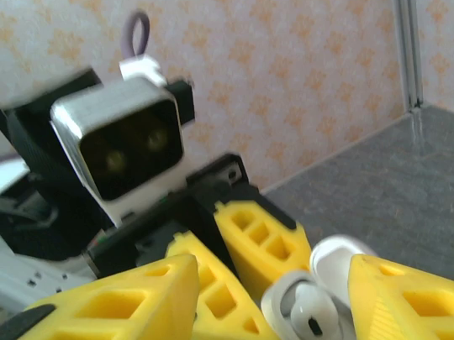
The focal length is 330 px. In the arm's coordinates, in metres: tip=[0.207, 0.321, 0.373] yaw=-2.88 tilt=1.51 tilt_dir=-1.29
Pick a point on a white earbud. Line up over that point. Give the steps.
White earbud: pixel (314, 312)
Where the gripper would land: (295, 318)
Offset right in the image ≈ 0.006 m
Offset up in the image ≈ 0.000 m
Image right, in the arm's axes = (cos(yaw), sin(yaw)) = (cos(-2.88), sin(-2.88)) = (-0.966, -0.259)
Image up, in the arm's axes = (-sin(yaw), cos(yaw)) = (0.259, -0.966)
Move = offset right · image right + offset up · image up = 0.006 · (-0.966, -0.259) + 0.000 · (0.259, -0.966) = (-0.006, -0.002) m
Goal = tip + move = (0.207, 0.321) + (-0.006, -0.002) = (0.201, 0.319) m
Length of the move = √((-0.006)² + (-0.002)²) = 0.006 m
Lined up before the move (within 0.02 m)? 0.006 < 0.02, so yes
